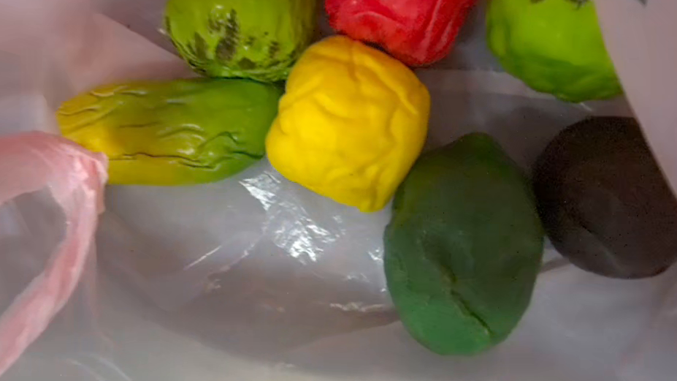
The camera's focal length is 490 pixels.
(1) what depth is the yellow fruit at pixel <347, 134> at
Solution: approximately 7.6 inches
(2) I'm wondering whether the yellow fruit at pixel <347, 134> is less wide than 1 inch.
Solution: no
